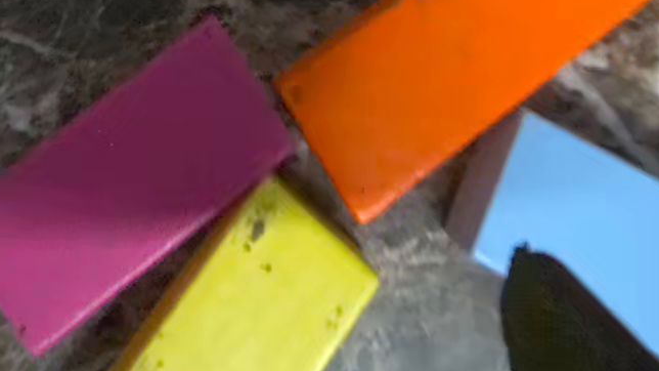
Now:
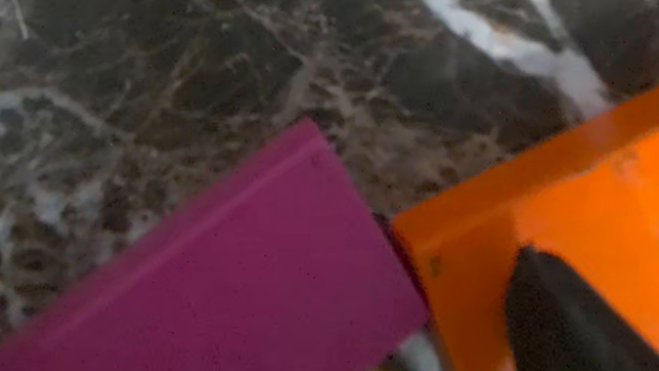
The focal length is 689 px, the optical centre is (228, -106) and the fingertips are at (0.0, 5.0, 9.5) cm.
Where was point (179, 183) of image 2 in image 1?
[114, 82]
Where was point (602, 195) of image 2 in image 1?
[410, 22]
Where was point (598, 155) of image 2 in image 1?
out of view
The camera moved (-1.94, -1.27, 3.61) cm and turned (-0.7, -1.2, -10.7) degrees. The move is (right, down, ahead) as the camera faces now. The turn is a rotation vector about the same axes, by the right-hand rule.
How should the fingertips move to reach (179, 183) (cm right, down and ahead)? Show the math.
Match in image 1: (114, 82)
Lens distortion: small
Corrected for the turn = (114, 82) rotated by (0.7, 1.2, 10.7) degrees = (97, 49)
Shift in y = 49 - 183 = -134 px
Pixels from centre = 49 - (-106) = 155 px
Depth = (focal length × move down - pixels from centre × move ahead) / shift = (689 × (-1.27) - 155 × 3.61) / (-134) = (-875.03 - 559.55) / (-134) = -1434.58 / (-134) = 10.7 cm
Right of the camera ≈ -0.8 cm
Down from the camera ≈ 4.2 cm
Offset = (right, down, depth) - fingertips = (-0.8, 4.2, 10.7) - (0.0, 5.0, 9.5) = (-0.8, -0.8, 1.2) cm
Between the fingers? maybe
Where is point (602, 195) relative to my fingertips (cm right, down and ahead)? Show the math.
Match in image 1: (410, 22)
Lens distortion: small
Corrected for the turn = (410, 22) rotated by (0.7, 1.2, 10.7) degrees = (399, 47)
Shift in x = 399 - 602 = -203 px
Pixels from centre = 399 - 228 = 171 px
Depth = (focal length × move right - pixels from centre × move ahead) / shift = (689 × (-1.94) - 171 × 3.61) / (-203) = (-1336.66 - 617.31) / (-203) = -1953.97 / (-203) = 9.6 cm
Right of the camera ≈ 5.3 cm
Down from the camera ≈ 4.0 cm
Offset = (right, down, depth) - fingertips = (5.3, 4.0, 9.6) - (0.0, 5.0, 9.5) = (5.3, -1.0, 0.1) cm
Between the fingers? no
